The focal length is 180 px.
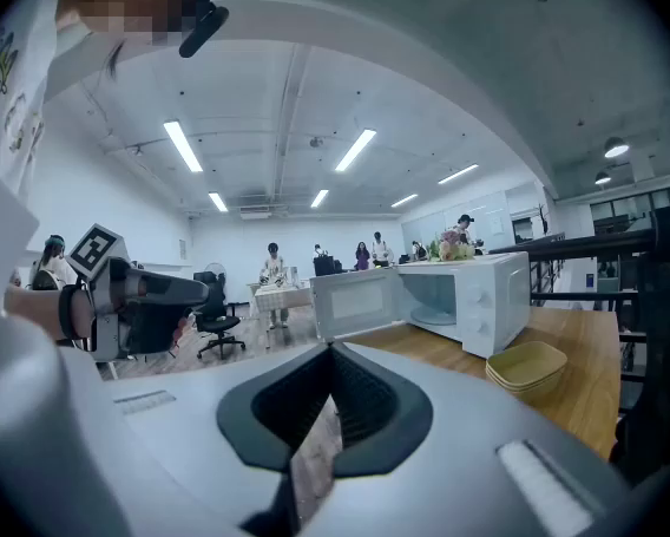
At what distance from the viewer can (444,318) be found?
616 mm

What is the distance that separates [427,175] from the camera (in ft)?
14.36

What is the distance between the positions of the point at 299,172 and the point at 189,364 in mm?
4313

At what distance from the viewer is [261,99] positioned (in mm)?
1694

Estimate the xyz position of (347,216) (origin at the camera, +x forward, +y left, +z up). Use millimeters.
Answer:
(5862, -421, 1759)

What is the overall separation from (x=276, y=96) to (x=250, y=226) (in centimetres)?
430.8

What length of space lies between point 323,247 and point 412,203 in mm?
3349

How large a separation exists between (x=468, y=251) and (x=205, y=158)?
4.21 meters

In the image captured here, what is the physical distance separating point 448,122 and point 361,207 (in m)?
3.73

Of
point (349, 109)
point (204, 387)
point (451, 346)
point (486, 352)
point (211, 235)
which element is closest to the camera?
point (204, 387)

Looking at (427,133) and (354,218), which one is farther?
(354,218)

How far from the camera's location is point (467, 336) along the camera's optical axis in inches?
15.78

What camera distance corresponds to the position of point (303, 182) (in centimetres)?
442.5

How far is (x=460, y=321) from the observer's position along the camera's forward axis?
44.9 centimetres

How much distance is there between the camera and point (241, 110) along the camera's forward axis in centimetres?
178.9

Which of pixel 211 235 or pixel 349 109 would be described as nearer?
pixel 349 109

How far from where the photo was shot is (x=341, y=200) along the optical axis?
18.567 ft

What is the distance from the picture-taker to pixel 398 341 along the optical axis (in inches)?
24.12

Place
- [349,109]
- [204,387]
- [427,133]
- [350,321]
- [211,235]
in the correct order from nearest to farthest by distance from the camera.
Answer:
[204,387] → [350,321] → [349,109] → [427,133] → [211,235]

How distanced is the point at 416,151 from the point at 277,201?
4134 mm

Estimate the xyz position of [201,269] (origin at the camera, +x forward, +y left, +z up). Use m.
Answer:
(5.049, 4.387, -0.092)

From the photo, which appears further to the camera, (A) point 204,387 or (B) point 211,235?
(B) point 211,235

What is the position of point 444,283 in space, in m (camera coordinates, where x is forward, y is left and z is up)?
(0.776, -0.521, -0.079)
